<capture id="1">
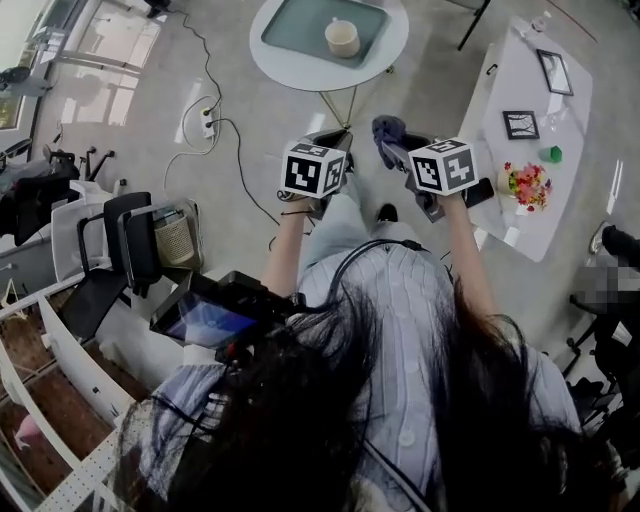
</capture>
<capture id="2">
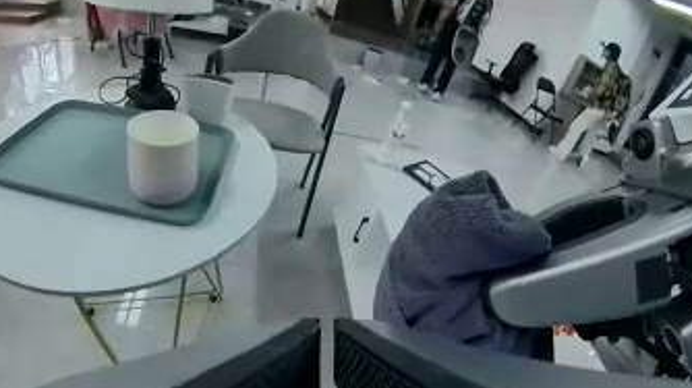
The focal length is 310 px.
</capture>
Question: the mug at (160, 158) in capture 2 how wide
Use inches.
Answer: About 3.2 inches

